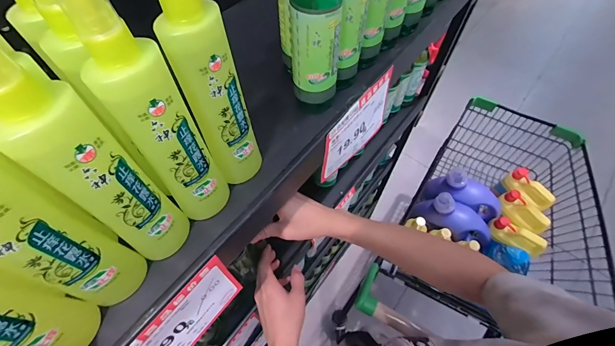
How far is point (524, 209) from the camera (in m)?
0.915
